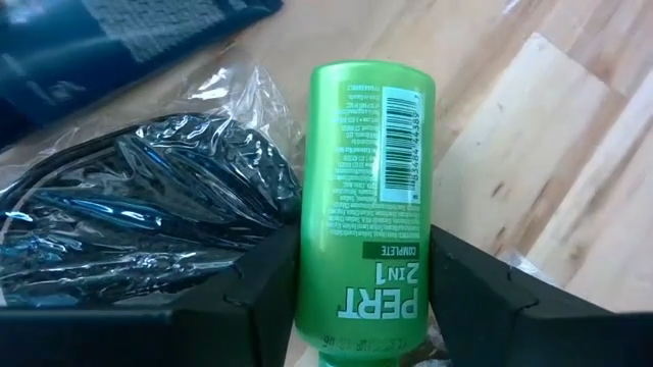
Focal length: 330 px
Input: In this picture, how far from the camera is the spot at x=261, y=325, in cm? Number only.
Output: 6.5
Input: Need the closer of the spot at x=90, y=120 and the spot at x=561, y=298 to the camera.
Output: spot at x=561, y=298
Input: Is the spot at x=294, y=90 farther from the camera than the smooth green bottle seen at x=365, y=204? Write 1 for yes and 0 for no.
Output: 1
Input: What is the distance between the camera and the spot at x=535, y=20, in cm? Number only.
Output: 11.3
